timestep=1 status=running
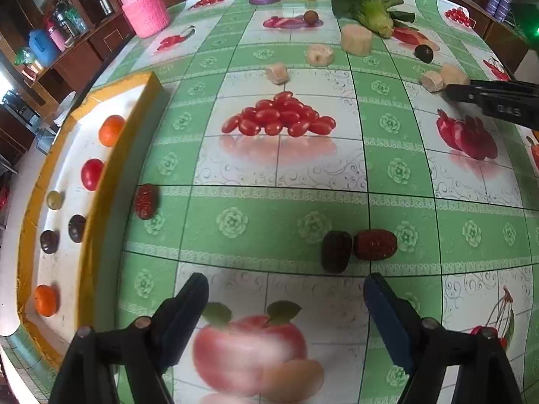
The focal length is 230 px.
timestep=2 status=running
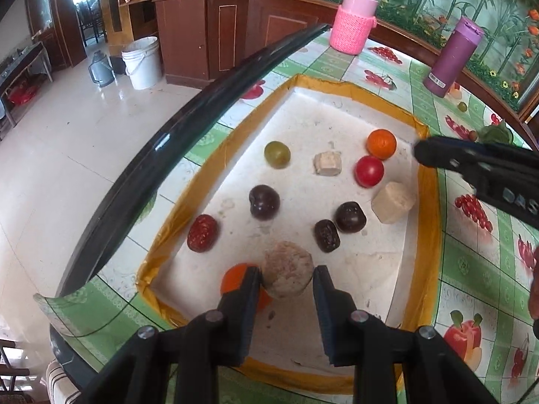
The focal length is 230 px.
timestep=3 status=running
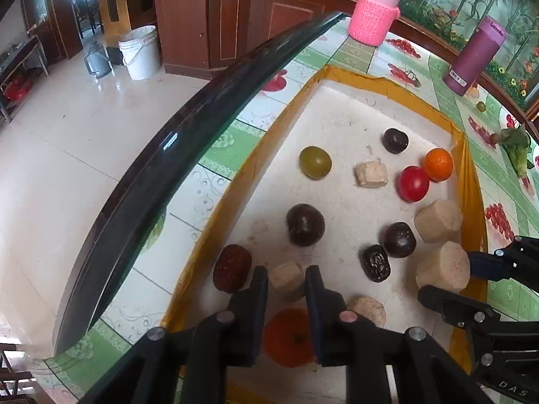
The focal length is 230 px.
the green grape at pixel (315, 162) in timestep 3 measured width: 1.0in
